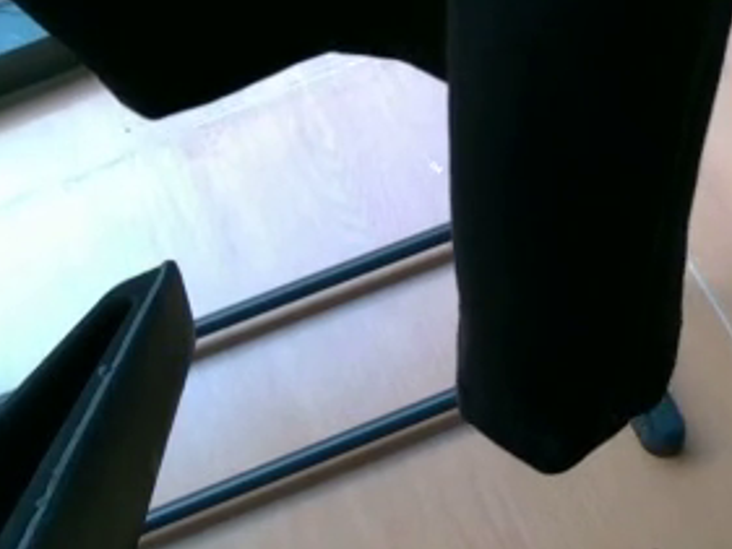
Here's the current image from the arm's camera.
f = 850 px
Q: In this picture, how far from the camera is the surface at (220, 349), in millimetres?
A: 889 millimetres.
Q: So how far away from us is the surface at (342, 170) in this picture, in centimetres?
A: 95.8 centimetres.
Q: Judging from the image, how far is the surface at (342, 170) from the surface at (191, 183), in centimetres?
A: 16.8 centimetres.
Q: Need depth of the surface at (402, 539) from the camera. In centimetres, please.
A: 78.1 centimetres.
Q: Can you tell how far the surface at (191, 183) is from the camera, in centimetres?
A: 97.4 centimetres.
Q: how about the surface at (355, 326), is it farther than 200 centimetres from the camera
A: No.
